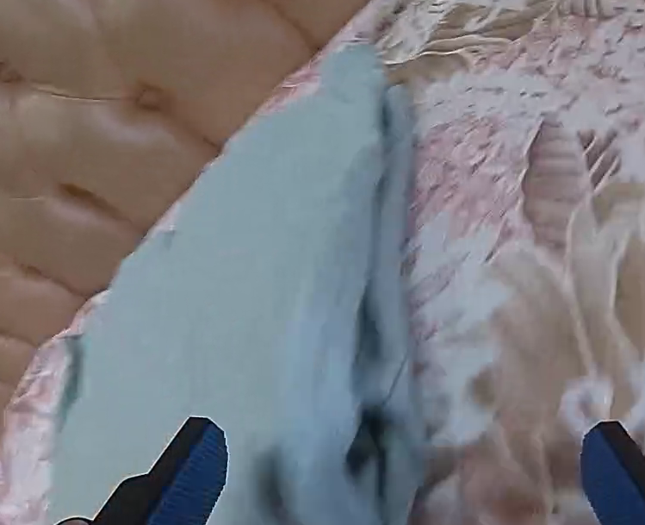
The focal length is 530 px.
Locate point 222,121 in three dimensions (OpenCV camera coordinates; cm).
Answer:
(-8.9, -12.3, 44.8)

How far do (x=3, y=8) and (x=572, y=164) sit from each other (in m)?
0.436

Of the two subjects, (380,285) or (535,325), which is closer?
(535,325)

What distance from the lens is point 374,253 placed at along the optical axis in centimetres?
17.1

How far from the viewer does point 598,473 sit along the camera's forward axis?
0.280 feet

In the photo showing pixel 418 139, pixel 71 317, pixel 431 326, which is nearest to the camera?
pixel 431 326

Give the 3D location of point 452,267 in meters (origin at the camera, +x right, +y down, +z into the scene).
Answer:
(0.038, 0.001, 0.151)

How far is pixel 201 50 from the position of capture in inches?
15.67

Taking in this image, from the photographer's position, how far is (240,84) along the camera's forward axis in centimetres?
42.6

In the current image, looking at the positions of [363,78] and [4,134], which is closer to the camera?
[363,78]

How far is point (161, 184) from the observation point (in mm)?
483

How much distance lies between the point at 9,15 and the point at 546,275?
441 millimetres

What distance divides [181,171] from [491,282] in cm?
39.3

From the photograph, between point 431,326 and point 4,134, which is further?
point 4,134

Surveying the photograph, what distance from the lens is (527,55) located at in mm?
174

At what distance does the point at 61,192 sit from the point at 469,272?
1.479ft

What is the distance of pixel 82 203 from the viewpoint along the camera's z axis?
485 millimetres

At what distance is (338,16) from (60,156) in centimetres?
27.8

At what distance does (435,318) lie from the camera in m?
0.147

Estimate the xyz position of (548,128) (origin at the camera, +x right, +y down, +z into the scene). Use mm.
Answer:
(69, -42, 150)

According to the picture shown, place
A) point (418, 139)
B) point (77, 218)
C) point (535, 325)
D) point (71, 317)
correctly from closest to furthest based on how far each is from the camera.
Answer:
1. point (535, 325)
2. point (418, 139)
3. point (77, 218)
4. point (71, 317)

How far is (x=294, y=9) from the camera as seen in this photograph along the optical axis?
15.12 inches

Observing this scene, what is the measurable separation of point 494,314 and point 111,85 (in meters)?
0.391
